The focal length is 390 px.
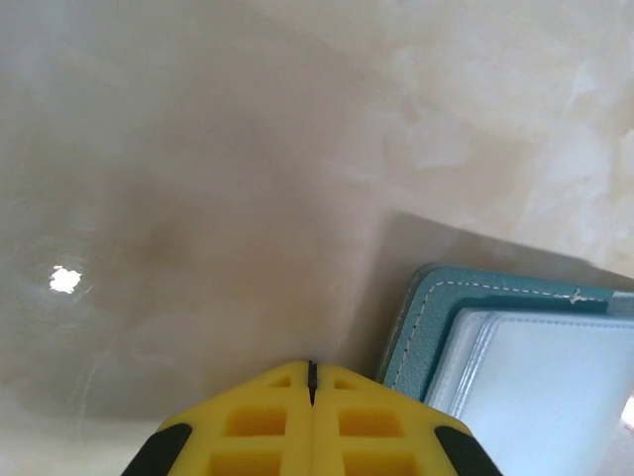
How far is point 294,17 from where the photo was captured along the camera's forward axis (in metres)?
0.069

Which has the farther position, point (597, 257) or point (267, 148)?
point (597, 257)

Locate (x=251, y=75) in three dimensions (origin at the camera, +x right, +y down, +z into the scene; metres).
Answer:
(-0.011, -0.030, 0.071)

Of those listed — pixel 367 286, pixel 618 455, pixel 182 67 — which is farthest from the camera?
pixel 618 455

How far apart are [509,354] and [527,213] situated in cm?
3.3

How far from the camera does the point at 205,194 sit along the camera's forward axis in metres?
0.076

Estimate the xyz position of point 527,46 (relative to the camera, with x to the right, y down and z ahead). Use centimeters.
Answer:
(4.5, -4.0, 8.0)

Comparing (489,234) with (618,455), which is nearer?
(489,234)

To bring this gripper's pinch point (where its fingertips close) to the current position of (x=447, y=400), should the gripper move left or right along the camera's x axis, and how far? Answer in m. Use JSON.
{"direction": "right", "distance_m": 0.030}

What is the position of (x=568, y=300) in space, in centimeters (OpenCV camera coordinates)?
(6.3, 1.5, 9.4)

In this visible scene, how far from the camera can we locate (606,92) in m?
0.087

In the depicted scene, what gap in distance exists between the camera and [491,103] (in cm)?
8.2

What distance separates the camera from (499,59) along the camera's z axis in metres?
0.079

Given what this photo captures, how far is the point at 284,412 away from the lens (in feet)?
0.227

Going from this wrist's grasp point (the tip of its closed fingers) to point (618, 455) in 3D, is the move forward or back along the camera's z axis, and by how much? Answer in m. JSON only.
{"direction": "forward", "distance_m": 0.035}

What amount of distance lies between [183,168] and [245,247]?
0.78 inches

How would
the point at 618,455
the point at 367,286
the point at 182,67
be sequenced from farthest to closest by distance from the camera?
the point at 618,455, the point at 367,286, the point at 182,67

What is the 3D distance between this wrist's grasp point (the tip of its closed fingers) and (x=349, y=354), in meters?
0.011

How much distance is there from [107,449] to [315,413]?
0.056m

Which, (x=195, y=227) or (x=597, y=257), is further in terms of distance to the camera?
(x=597, y=257)

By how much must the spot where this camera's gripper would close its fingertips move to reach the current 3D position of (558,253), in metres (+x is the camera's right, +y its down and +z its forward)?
(0.063, -0.031, 0.005)

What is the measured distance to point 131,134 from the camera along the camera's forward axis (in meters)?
0.070

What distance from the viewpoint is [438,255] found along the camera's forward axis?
9.1 centimetres

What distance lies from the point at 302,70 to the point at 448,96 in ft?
0.101

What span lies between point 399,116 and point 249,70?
0.031m

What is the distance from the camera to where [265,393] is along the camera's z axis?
0.245ft
